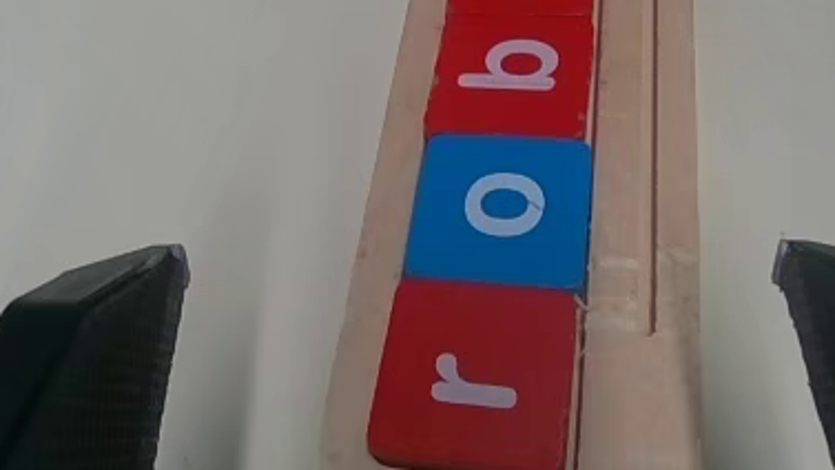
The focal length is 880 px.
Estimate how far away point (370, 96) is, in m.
0.173
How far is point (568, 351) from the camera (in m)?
0.126
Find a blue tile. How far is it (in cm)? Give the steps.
Position in the image: (499, 200)
Edge pixels: (418, 201), (588, 217)
Apparent size = sqrt((588 - 418)^2 + (217 - 201)^2) = 171 px
Physical size: about 2.7 cm
Distance = focal length * physical size / apparent size = 880 * 2.7 / 171 = 13.9 cm
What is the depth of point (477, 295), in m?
0.133
